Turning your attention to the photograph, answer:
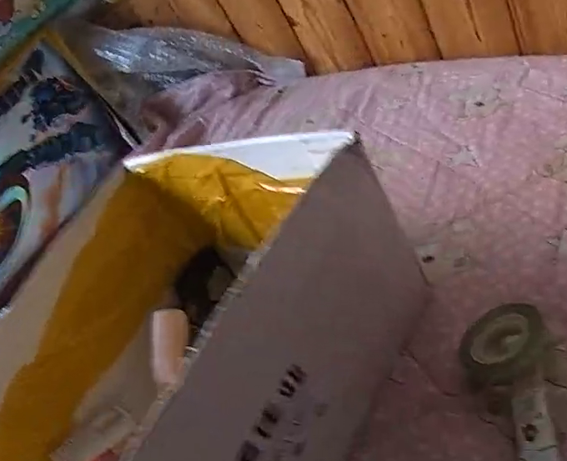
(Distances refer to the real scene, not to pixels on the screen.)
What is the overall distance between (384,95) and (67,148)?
44.0 centimetres

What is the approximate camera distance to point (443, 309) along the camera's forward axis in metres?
0.288

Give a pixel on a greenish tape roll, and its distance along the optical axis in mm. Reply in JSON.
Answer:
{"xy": [502, 342], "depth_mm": 237}

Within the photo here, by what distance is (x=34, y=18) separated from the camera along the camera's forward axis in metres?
0.718

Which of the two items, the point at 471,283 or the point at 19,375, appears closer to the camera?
the point at 471,283

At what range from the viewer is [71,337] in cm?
36.3

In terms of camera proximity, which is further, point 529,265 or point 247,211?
point 247,211

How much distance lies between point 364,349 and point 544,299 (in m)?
0.106

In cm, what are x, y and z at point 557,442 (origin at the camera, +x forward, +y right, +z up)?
(19.6, 12.5, -9.5)

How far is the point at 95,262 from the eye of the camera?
0.378 meters

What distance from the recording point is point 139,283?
407 millimetres

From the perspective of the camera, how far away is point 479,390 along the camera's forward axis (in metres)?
0.239

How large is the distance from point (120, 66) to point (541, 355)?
68.9cm

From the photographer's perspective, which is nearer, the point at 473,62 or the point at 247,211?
the point at 247,211

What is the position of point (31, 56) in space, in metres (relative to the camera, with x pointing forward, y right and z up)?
(0.723, -0.411, 0.295)

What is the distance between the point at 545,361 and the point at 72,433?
0.340 meters

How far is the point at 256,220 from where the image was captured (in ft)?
1.167

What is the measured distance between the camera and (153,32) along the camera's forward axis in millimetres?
699

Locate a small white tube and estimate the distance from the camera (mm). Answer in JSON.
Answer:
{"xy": [537, 432], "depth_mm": 198}
